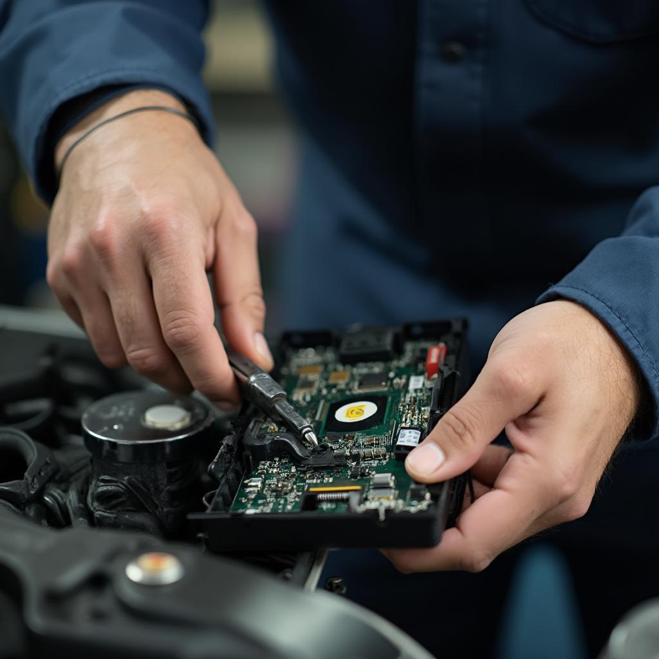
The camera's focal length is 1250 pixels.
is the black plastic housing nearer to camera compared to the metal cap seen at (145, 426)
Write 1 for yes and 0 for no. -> 1
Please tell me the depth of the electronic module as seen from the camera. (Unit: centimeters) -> 63.6
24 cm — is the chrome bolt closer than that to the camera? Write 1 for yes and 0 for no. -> 0
